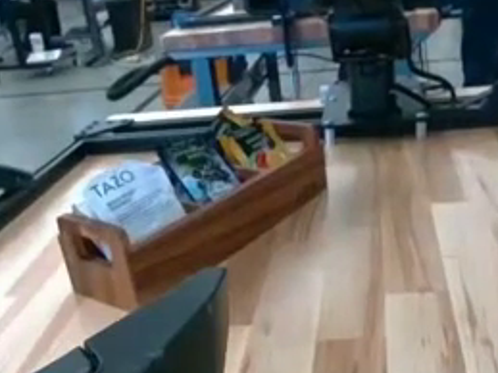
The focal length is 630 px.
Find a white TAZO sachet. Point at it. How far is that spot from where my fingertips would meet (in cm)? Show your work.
Where the fingertips would meet: pixel (381, 304), depth ≈ 11.0 cm
White TAZO sachet: pixel (129, 198), depth ≈ 45.7 cm
Ahead = object depth - fingertip depth = 45.7 - 11.0 = 34.7 cm
Right of the fingertips ≈ -15.2 cm
Down from the fingertips ≈ -1.7 cm
Total distance = √(ahead² + right² + down²) = √(34.7² + (-15.2)² + (-1.7)²) = 37.9 cm
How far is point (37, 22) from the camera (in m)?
4.432
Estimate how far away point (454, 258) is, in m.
0.453
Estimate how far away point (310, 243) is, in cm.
50.1
